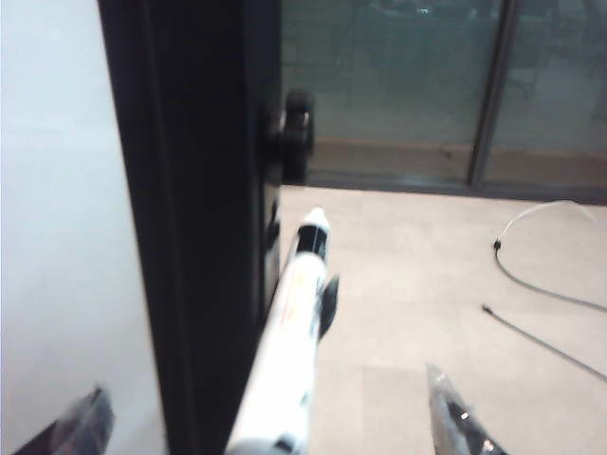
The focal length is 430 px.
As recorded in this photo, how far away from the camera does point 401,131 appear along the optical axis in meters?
2.079

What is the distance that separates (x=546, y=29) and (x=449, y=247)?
40.48 inches

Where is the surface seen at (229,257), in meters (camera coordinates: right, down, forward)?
(-0.020, 0.008, 0.108)

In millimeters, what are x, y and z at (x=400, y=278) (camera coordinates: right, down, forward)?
(336, 191, 1576)

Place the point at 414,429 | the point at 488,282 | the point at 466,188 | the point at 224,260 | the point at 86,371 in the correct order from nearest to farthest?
the point at 224,260, the point at 86,371, the point at 414,429, the point at 488,282, the point at 466,188

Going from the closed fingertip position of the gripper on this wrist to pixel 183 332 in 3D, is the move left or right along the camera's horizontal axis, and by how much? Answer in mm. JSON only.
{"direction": "left", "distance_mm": 27}

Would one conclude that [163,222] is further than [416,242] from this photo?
No

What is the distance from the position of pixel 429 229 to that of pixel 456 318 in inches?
23.15

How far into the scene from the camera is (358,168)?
2.177 m

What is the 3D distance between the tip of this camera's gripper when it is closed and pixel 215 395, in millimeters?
43

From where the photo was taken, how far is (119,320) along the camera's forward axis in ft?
0.456

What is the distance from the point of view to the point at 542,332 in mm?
1355

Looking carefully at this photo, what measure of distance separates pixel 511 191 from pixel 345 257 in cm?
107.2

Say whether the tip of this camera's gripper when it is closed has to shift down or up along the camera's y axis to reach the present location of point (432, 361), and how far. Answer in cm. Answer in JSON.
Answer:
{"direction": "down", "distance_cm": 34.6}

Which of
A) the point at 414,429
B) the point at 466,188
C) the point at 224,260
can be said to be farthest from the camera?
the point at 466,188

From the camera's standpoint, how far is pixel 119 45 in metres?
0.094

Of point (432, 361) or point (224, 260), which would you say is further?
point (432, 361)

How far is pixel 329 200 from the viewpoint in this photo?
2.115 metres

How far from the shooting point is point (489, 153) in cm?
211.3

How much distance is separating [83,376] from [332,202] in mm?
1961

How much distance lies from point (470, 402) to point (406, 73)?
4.660ft

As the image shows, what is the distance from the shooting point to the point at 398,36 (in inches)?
74.05

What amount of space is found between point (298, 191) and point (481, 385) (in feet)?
4.236

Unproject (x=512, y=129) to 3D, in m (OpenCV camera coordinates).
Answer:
(0.970, -0.461, 2.063)

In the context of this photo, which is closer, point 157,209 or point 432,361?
point 157,209

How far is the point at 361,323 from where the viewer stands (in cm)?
135.1

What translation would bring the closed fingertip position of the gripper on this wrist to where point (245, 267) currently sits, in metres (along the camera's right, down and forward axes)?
(-0.007, -0.027, 0.014)
